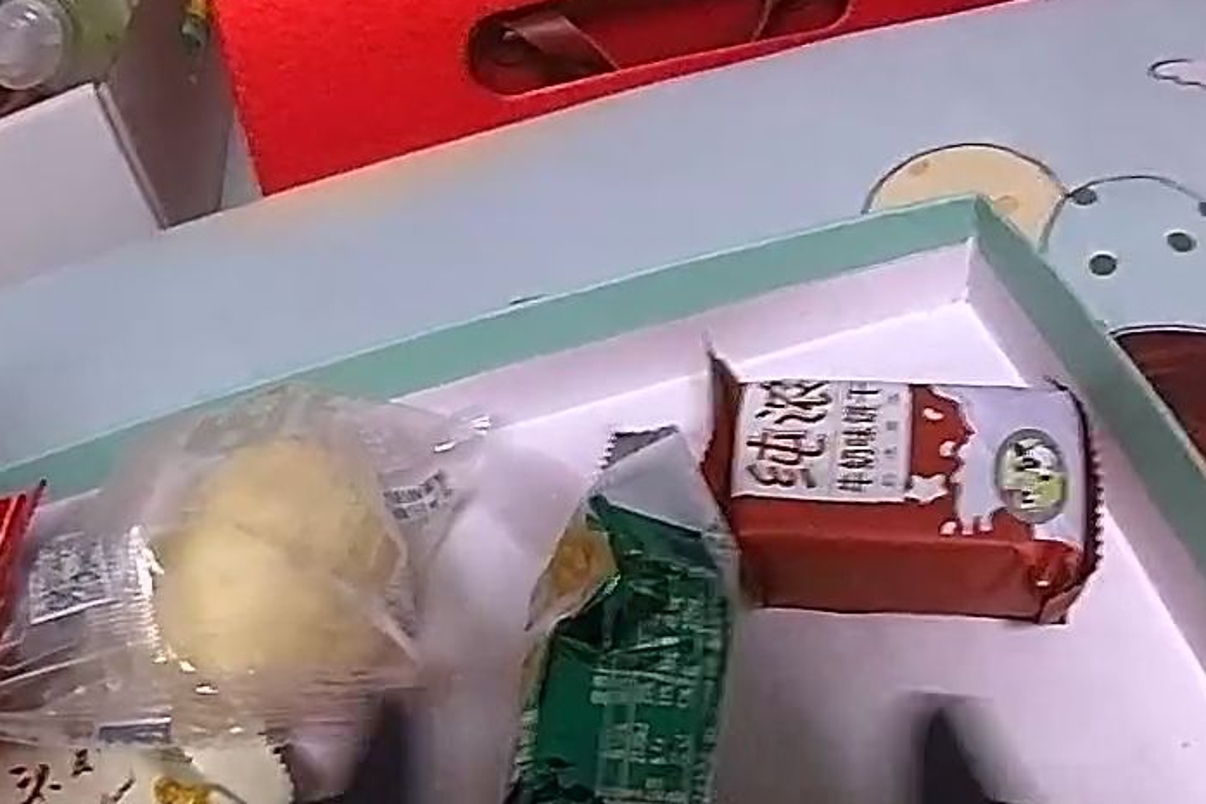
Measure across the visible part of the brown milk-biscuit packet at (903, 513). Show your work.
Actual size ≈ 4.4 cm
Opposite edges: (897, 615), (912, 382)
Apparent size = sqrt((912 - 897)^2 + (615 - 382)^2) = 233 px
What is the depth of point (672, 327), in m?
0.23
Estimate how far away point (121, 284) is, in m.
0.31
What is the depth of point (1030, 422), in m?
0.19
